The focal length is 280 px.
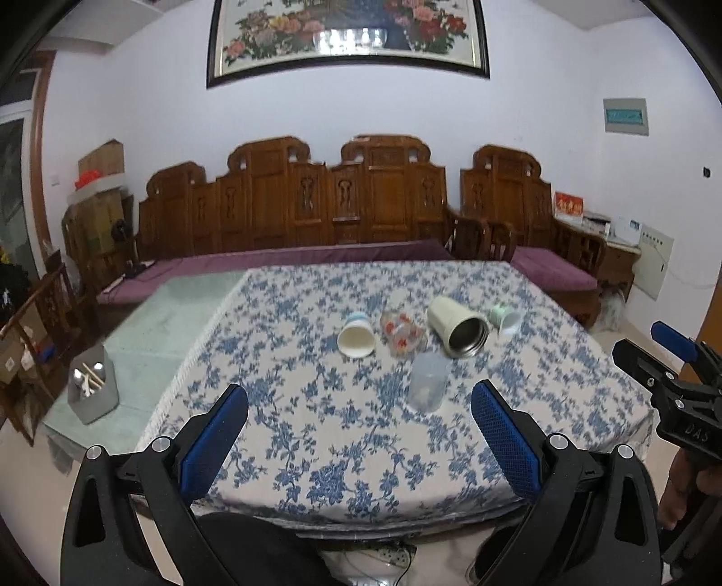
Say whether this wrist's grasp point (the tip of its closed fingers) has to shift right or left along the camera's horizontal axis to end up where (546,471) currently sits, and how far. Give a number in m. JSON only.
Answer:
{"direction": "right", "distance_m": 0.055}

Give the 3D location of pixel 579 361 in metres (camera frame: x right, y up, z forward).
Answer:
(0.490, -0.124, 0.471)

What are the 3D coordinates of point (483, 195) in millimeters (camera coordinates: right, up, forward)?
(771, 692, 1516)

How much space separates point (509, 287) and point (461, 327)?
38.2cm

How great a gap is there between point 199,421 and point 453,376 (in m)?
0.467

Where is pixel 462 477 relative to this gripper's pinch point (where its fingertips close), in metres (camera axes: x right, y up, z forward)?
(0.136, -0.193, 0.169)

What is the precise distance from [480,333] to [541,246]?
4.936 feet

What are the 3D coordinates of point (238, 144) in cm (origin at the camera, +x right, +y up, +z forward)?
(-76.8, 101.8, 139.7)

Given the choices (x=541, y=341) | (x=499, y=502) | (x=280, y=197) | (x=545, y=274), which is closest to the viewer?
(x=499, y=502)

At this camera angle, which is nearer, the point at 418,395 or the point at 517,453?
the point at 517,453

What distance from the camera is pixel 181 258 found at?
1541 millimetres

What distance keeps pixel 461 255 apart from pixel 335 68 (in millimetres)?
1349

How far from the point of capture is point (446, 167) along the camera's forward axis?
1.501 meters

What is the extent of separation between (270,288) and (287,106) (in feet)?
4.159

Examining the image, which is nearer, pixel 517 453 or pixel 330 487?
pixel 517 453

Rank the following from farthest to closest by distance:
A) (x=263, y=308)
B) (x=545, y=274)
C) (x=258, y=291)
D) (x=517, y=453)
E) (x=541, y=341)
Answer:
(x=545, y=274) → (x=258, y=291) → (x=263, y=308) → (x=541, y=341) → (x=517, y=453)

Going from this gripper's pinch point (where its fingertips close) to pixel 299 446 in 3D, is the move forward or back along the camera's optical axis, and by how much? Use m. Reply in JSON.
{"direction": "forward", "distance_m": 0.225}

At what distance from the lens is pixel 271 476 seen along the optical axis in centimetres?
30.9

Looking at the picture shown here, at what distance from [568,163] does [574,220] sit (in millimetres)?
436

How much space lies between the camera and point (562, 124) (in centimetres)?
127.7

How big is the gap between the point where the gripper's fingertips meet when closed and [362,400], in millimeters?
328

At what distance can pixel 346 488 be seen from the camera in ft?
0.976

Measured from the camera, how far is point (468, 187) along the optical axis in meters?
1.509

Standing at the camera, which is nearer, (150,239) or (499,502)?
(499,502)

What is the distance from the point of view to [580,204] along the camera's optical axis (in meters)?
1.451

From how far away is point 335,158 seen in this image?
1478 millimetres

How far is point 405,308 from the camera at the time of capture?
69.8 centimetres
